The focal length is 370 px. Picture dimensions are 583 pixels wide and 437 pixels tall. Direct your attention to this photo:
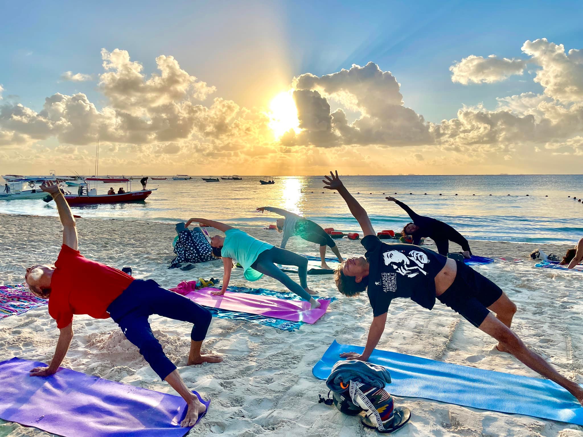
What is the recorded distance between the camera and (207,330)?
486 cm

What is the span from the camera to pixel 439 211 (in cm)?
3269

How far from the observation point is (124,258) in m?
9.38

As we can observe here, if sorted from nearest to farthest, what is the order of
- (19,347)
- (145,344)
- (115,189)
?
(145,344), (19,347), (115,189)

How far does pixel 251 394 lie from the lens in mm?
3400

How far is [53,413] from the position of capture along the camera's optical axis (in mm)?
3039

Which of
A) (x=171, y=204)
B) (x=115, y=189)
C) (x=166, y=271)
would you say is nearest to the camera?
(x=166, y=271)

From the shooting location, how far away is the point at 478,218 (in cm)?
2570

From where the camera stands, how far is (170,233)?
47.0 ft

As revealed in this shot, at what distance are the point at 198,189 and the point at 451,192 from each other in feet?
151

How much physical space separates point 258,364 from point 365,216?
1.97 meters

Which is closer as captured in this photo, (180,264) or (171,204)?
(180,264)

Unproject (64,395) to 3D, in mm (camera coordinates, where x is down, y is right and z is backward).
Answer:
(1592, -2037, -3293)

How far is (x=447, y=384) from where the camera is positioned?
350cm

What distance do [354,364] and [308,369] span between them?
955mm

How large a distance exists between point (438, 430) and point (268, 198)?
48.2m

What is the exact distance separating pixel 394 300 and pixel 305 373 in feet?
9.74

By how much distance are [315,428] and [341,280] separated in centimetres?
127

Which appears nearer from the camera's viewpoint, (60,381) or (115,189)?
(60,381)

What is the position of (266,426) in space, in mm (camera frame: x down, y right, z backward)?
(1670, -197, -2936)

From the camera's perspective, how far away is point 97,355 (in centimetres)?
411

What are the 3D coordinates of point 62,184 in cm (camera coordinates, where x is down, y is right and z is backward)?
(-48, -323, -518)

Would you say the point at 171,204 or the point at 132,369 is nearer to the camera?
the point at 132,369
